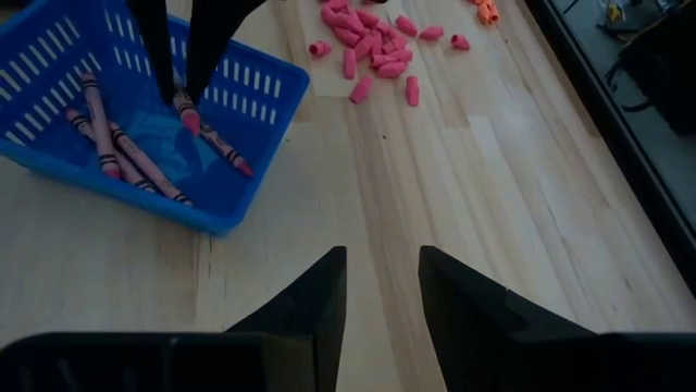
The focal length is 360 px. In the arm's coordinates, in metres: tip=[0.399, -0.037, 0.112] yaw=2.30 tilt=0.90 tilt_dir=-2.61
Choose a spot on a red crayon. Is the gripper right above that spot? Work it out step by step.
Red crayon: at (209, 134)
Spot straight below the gripper: (321, 326)
Error right in the image ≈ -0.084 m
Error up in the image ≈ 0.116 m
Image right, in the arm's axes = (cos(yaw), sin(yaw)) = (cos(2.30), sin(2.30)) = (-0.666, 0.746)
Image up, in the arm's axes = (-sin(yaw), cos(yaw)) = (-0.746, -0.666)
Move = error right × image right + error up × image up = -0.084 × (-0.666, 0.746) + 0.116 × (-0.746, -0.666) = (-0.031, -0.140) m
Goal = tip + move = (0.399, -0.037) + (-0.031, -0.140) = (0.368, -0.177) m
Length of the move = √((-0.031)² + (-0.140)²) = 0.143 m
Lined up (within 0.02 m)? 0.143 ≥ 0.02, so no
